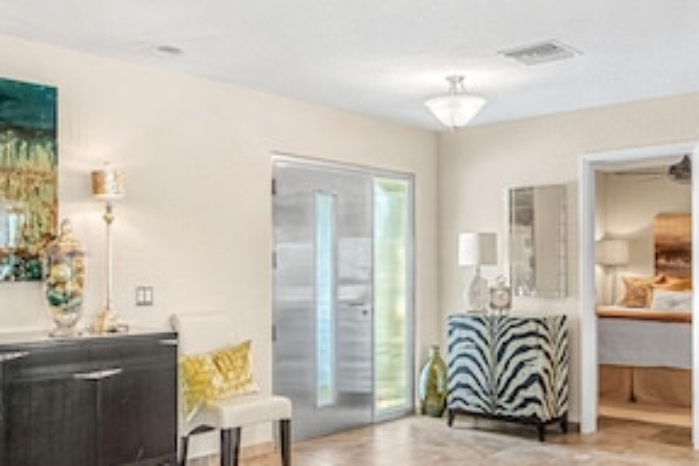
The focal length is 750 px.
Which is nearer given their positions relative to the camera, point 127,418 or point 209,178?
point 127,418

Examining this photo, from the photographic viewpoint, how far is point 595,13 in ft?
12.1

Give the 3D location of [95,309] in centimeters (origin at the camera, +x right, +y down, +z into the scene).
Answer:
(-149, 46, 447)

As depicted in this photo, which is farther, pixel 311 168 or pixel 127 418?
pixel 311 168

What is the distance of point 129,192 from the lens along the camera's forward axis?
4644 mm

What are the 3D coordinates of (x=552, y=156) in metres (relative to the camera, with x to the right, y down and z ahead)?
(1.68, -0.62, 6.15)

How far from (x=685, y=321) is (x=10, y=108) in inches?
216

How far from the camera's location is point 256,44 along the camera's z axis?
14.1ft

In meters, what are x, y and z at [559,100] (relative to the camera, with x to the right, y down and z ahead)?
(1.60, -0.99, 5.65)

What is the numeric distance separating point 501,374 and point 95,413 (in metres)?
3.17

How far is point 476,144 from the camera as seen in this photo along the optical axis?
21.9 ft

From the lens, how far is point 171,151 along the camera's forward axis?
488 centimetres

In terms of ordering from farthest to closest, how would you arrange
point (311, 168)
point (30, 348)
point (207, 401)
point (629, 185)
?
point (629, 185) → point (311, 168) → point (207, 401) → point (30, 348)

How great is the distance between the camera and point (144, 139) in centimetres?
475

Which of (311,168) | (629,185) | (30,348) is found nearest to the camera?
(30,348)

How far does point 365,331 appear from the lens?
6199mm

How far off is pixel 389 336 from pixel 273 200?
175cm

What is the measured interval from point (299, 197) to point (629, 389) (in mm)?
3721

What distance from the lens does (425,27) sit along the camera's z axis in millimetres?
3944

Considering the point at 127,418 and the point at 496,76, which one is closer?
the point at 127,418

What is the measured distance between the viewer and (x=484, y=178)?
661 centimetres

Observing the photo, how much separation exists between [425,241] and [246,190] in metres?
2.08

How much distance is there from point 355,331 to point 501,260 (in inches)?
56.1
